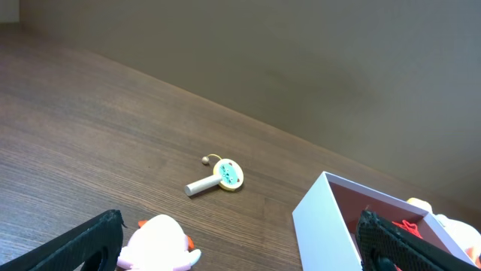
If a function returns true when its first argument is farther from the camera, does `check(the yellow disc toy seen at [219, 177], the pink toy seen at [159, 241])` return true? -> yes
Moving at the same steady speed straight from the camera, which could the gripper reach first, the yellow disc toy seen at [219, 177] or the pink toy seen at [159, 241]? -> the pink toy
